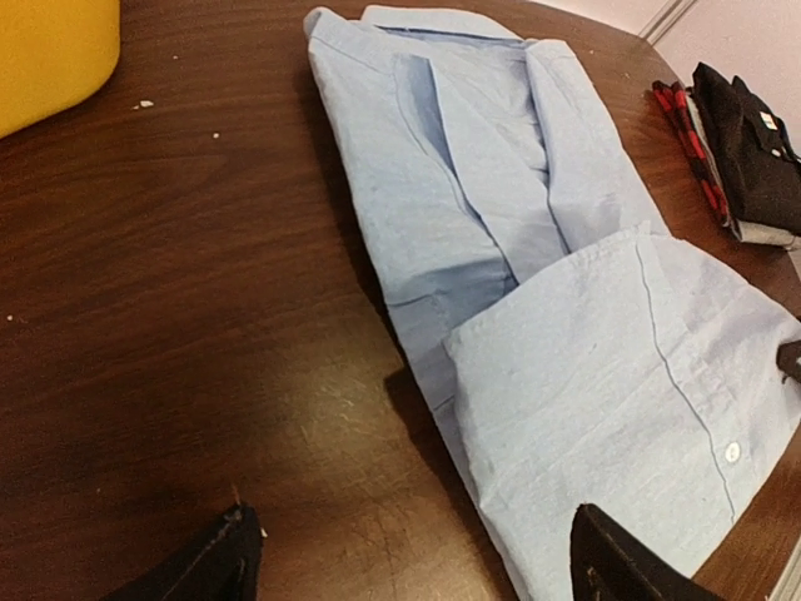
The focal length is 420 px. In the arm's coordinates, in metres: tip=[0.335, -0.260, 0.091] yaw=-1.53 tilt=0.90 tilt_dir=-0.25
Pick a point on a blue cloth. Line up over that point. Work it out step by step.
Blue cloth: pixel (493, 178)
Where the gripper would land: (350, 513)
Offset right in the picture ≈ 0.069 m
Offset up in the picture ≈ 0.178 m
Picture right, in the arm's axes = (cos(yaw), sin(yaw)) = (cos(-1.53), sin(-1.53)) = (0.041, -0.999)
Picture up, in the arm's axes = (-sin(yaw), cos(yaw)) = (0.999, 0.041)
Move = offset right × picture right + offset up × picture up = 0.069 × (0.041, -0.999) + 0.178 × (0.999, 0.041) = (0.181, -0.062) m
Target = tip + move = (0.335, -0.260) + (0.181, -0.062) = (0.516, -0.322) m
Length of the move = √(0.181² + (-0.062)²) = 0.191 m
Lined up before moving (within 0.02 m)? 0.191 ≥ 0.02, so no
